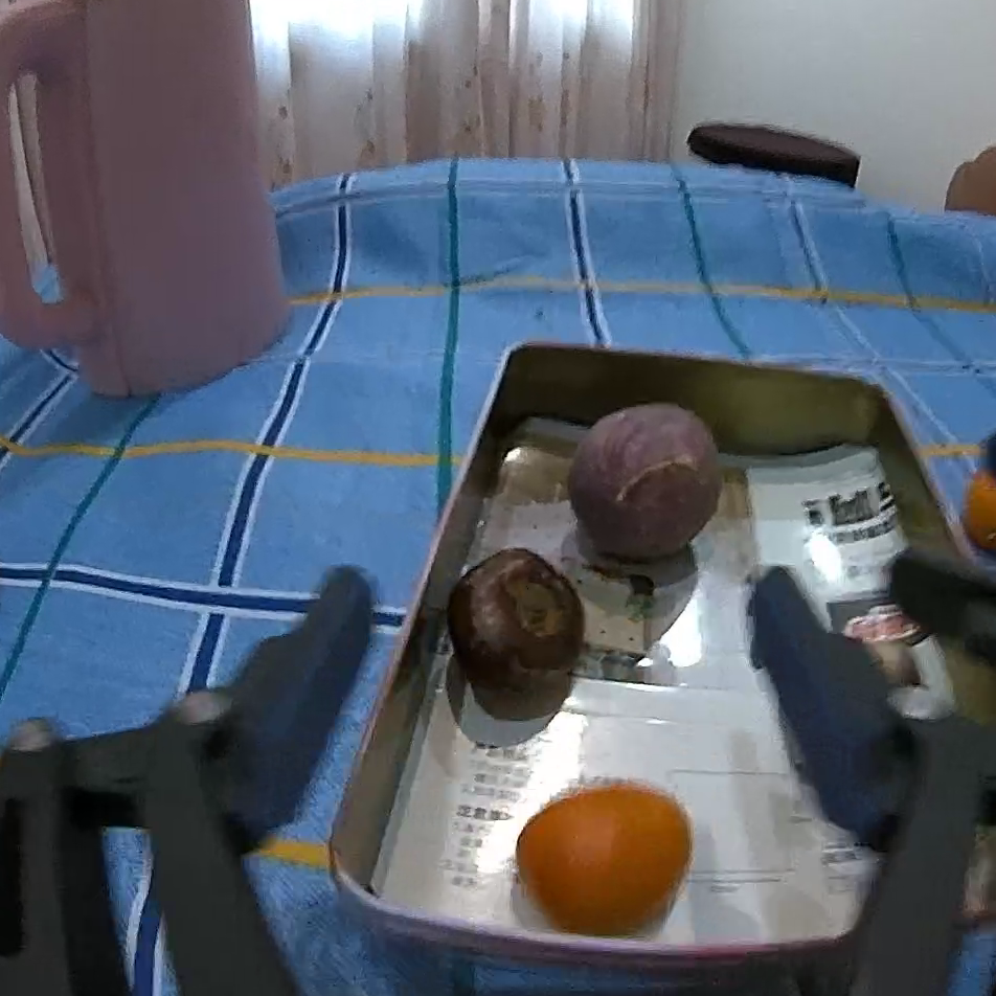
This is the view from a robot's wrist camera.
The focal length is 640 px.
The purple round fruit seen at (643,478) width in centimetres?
About 4.8 cm.
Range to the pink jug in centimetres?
About 23.3 cm.
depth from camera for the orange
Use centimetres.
About 10.3 cm.
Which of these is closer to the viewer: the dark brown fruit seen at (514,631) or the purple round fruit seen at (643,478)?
The dark brown fruit.
